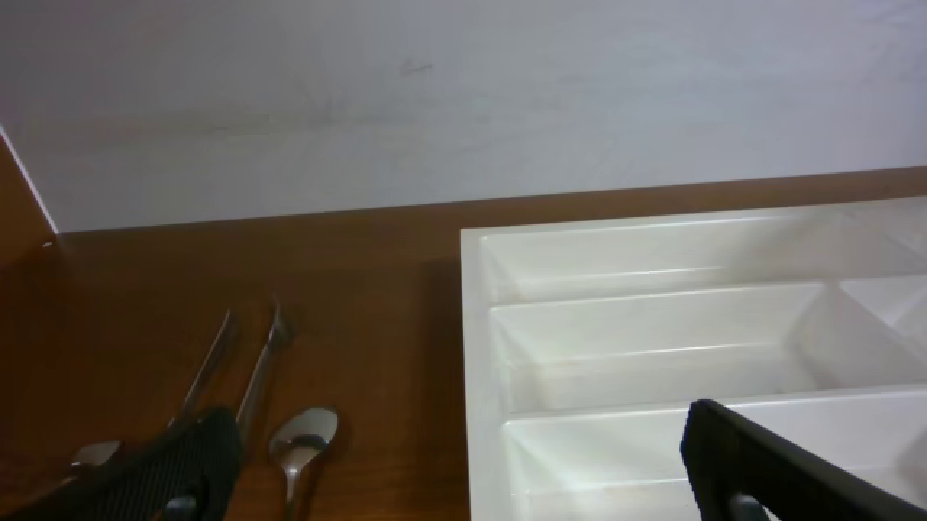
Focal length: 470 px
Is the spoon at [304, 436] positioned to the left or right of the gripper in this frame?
Should be left.

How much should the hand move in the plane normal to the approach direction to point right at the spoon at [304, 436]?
Move the gripper 10.4 centimeters to the left and 16.4 centimeters down.

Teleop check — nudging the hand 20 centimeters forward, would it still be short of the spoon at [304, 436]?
nope

